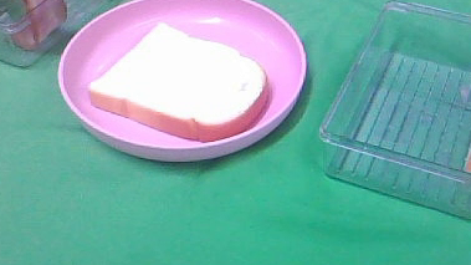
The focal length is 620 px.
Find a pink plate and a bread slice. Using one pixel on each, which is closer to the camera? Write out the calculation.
Pink plate: at (237, 21), depth: about 58.8 cm
Bread slice: at (188, 86), depth: about 50.3 cm
Depths: 50.3 < 58.8
Closer: bread slice
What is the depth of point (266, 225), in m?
0.444
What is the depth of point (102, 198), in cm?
46.1
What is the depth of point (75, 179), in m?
0.473
